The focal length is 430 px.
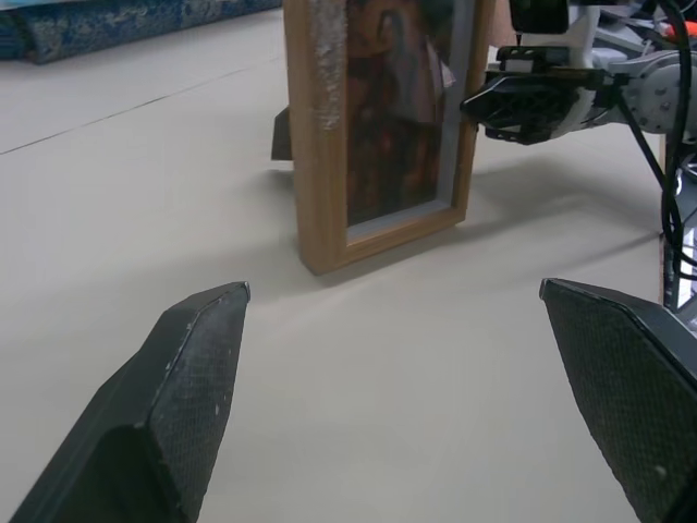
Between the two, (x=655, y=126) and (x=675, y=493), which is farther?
(x=655, y=126)

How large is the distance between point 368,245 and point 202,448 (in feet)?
0.596

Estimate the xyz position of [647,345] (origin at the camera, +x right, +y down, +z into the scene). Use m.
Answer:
(0.047, 0.013, 0.067)

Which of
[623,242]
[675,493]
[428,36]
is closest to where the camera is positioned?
[675,493]

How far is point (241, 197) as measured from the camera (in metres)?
0.279

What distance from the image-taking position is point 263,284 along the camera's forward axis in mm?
230

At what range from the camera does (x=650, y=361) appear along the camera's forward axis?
0.216ft

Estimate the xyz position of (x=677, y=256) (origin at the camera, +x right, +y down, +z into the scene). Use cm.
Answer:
(21.4, -0.4, 27.6)

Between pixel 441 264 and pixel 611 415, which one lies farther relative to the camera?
pixel 441 264

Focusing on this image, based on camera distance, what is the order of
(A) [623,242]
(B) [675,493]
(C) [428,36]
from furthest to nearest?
(A) [623,242], (C) [428,36], (B) [675,493]

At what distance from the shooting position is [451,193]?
0.267 metres

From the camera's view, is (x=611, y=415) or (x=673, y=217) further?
(x=673, y=217)

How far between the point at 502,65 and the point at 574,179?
0.136 metres

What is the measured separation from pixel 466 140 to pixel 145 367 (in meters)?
0.232

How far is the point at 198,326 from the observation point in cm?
7.2

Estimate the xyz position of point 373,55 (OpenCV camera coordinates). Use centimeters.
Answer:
(1.1, -9.7, 19.9)

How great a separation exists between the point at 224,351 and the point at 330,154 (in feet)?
0.459

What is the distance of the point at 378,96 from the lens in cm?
21.2

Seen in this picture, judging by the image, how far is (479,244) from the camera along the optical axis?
0.284 meters

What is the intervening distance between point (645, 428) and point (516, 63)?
25.0 centimetres

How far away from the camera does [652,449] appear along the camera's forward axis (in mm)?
65

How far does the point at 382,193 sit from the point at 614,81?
0.578ft

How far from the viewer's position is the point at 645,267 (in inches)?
11.33
